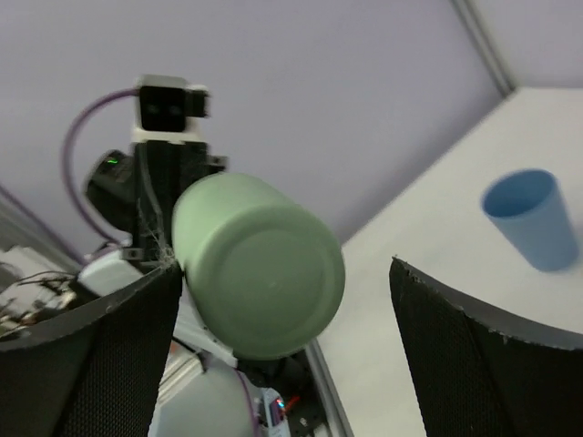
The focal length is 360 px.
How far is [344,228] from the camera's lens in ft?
3.019

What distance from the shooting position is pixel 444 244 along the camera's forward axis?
0.644 meters

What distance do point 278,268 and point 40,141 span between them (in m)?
0.785

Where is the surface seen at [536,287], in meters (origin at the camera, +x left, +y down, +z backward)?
(-0.334, 0.092, -0.476)

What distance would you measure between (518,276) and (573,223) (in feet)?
0.351

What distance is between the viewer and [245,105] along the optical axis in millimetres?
760

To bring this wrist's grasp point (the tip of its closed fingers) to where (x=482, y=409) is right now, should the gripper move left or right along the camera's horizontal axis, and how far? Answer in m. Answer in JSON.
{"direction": "right", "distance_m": 0.045}

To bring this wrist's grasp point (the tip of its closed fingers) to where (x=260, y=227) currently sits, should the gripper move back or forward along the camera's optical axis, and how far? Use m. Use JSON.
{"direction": "back", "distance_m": 0.023}

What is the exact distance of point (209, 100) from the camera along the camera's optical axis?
0.743 meters

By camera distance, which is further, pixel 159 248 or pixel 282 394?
pixel 282 394

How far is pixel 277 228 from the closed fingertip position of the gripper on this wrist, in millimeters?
28

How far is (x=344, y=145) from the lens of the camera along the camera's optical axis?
0.836 metres

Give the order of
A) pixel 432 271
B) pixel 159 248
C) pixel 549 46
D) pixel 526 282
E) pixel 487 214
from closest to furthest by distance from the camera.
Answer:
pixel 159 248 < pixel 487 214 < pixel 526 282 < pixel 432 271 < pixel 549 46

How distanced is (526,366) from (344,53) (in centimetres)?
79.7

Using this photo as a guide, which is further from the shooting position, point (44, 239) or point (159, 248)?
point (44, 239)

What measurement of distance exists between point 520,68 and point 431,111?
0.654 ft

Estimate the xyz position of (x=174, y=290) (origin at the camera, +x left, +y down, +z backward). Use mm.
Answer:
(44, 27, -136)

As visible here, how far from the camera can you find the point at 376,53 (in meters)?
0.771

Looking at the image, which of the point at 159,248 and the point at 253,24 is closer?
the point at 159,248

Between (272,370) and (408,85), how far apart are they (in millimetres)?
673

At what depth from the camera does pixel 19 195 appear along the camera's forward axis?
2.431 feet

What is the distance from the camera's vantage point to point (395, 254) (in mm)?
714

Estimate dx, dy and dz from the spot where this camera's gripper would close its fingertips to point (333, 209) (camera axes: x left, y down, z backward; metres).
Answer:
(-0.112, -0.045, -0.745)

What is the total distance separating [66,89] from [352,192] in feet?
2.133

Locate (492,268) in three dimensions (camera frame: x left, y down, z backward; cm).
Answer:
(-31.0, 7.5, -54.1)

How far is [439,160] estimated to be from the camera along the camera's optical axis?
32.48 inches

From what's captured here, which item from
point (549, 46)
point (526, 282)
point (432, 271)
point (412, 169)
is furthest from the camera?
point (412, 169)
